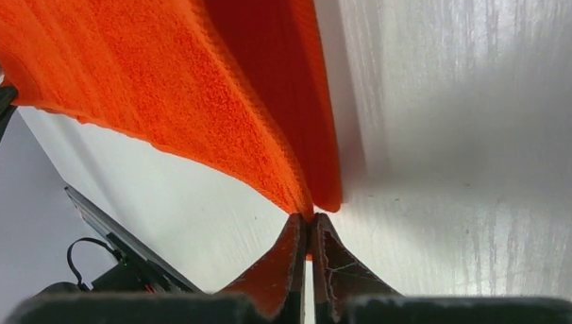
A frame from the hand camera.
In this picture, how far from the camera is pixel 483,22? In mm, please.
About 86 millimetres.

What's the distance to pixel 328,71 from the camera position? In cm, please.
About 12.8 centimetres.

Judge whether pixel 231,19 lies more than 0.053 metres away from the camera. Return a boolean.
True

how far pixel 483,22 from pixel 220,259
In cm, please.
About 27.3 centimetres.

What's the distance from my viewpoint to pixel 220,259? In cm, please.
About 31.9 centimetres.

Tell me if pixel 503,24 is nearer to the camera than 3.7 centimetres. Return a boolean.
False

